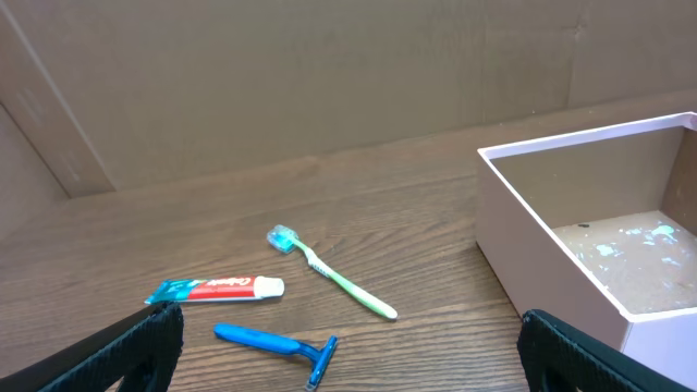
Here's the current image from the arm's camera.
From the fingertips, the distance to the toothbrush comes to 256 millimetres.
